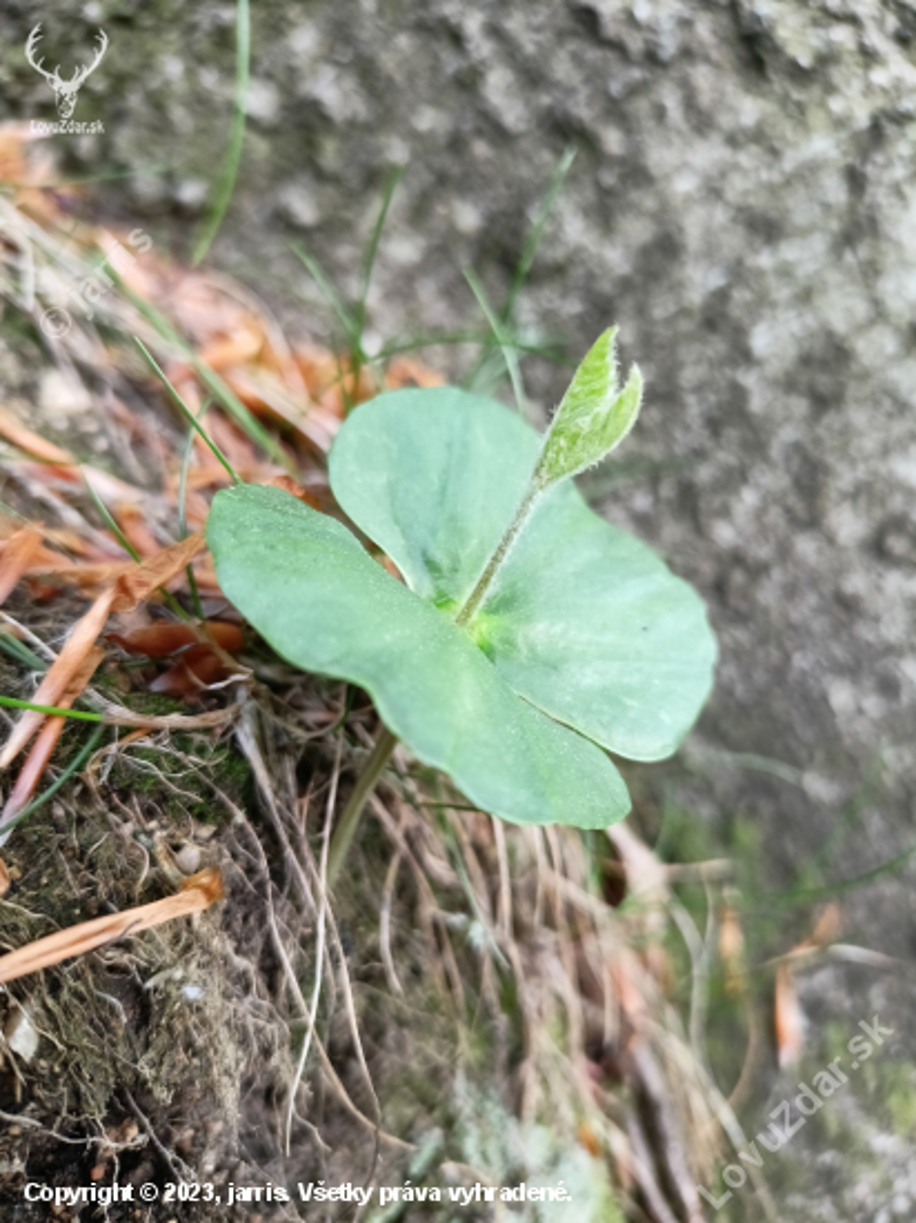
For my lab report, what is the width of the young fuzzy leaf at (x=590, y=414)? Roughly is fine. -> Approximately 5mm.
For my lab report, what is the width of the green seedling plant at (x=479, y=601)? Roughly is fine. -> Approximately 39mm.
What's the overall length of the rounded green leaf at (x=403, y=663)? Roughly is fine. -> Approximately 33mm.
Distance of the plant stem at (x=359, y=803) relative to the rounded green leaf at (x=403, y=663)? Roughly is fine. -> Approximately 19mm.
